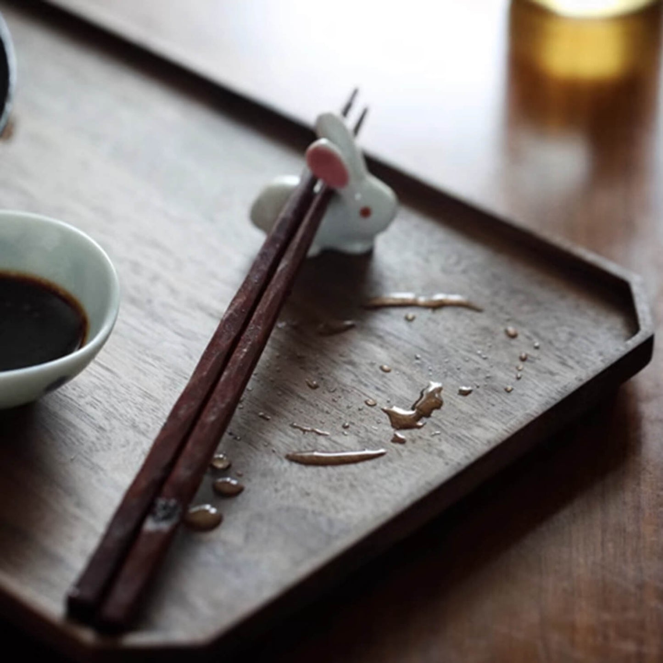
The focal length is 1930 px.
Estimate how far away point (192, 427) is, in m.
0.542
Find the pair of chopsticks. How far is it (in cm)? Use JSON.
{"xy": [198, 420], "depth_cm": 54.4}
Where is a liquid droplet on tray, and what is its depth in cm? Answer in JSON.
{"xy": [420, 300], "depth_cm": 61.7}
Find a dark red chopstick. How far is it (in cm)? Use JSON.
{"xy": [186, 412], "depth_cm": 54.4}
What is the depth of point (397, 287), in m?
0.622
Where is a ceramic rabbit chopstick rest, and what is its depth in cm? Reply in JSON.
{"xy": [348, 184], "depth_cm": 61.9}
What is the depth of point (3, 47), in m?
0.628
